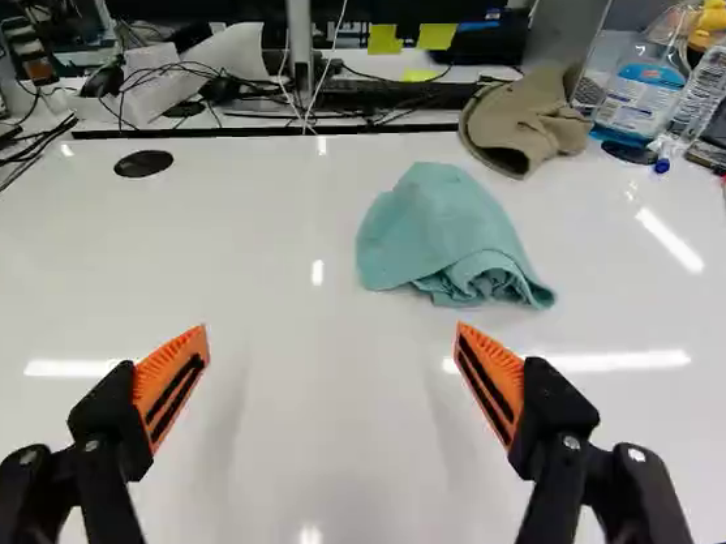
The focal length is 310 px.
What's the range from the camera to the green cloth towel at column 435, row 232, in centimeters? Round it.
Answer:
30 cm.
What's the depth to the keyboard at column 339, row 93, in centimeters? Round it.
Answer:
60 cm.
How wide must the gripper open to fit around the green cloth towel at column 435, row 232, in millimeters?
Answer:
157 mm.
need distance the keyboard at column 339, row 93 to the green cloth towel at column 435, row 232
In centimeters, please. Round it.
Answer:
44 cm.
